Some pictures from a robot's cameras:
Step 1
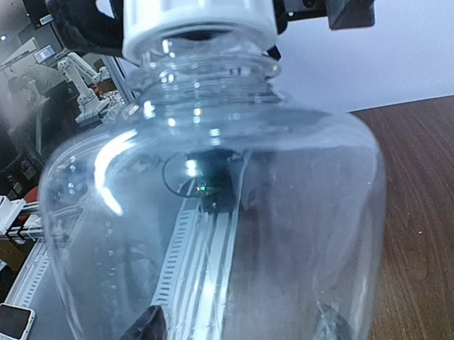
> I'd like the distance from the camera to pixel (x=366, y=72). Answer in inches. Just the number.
23.0
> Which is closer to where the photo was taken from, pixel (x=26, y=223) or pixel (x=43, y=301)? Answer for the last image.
pixel (x=43, y=301)
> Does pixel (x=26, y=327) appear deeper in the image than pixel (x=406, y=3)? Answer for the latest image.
nope
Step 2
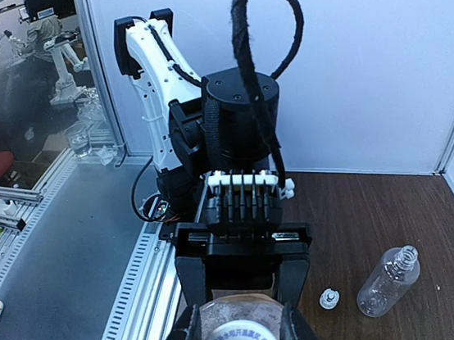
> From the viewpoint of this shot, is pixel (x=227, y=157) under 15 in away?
yep
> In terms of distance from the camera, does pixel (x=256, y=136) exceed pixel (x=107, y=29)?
nope
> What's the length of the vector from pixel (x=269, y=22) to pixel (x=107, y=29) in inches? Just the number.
15.5
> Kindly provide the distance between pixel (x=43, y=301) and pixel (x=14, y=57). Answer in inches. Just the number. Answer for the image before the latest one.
144.6
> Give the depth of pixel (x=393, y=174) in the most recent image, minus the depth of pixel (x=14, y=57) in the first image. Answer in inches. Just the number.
-78.3
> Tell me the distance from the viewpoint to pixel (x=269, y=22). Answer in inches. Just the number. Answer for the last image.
21.4
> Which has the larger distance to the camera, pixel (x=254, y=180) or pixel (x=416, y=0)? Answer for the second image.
pixel (x=416, y=0)
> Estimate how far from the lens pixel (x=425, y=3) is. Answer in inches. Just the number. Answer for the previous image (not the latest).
17.7
